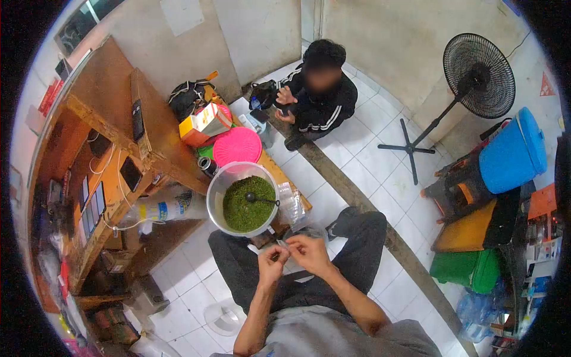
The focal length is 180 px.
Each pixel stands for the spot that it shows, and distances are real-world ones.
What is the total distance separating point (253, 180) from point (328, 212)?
0.643 meters

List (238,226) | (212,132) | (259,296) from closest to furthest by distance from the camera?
1. (259,296)
2. (238,226)
3. (212,132)

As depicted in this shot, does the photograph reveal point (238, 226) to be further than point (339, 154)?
No

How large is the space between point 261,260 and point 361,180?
1.069 metres

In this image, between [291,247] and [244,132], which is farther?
[244,132]

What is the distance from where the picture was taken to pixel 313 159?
1.381m

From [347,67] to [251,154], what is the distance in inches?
60.69

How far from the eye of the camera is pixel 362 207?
1.205 m

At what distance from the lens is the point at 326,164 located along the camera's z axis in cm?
137.1

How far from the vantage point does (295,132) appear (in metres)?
1.259

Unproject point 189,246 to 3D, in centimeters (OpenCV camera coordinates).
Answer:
(-71.7, 49.0, 109.9)

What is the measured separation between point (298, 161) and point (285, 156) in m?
0.105

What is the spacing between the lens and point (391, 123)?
145.7 centimetres

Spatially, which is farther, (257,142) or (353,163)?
(353,163)

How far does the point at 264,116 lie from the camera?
1436 mm

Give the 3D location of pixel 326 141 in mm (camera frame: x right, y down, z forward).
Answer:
(291, -297, 1464)

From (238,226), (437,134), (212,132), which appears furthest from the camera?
(437,134)

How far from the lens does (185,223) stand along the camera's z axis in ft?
3.529

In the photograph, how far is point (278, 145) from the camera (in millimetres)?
1459

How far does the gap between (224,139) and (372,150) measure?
1.141 meters

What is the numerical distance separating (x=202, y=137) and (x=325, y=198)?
86.6cm

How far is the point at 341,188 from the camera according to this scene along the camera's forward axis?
1.283 m

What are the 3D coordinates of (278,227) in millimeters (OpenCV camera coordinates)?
(-52, 216, 775)
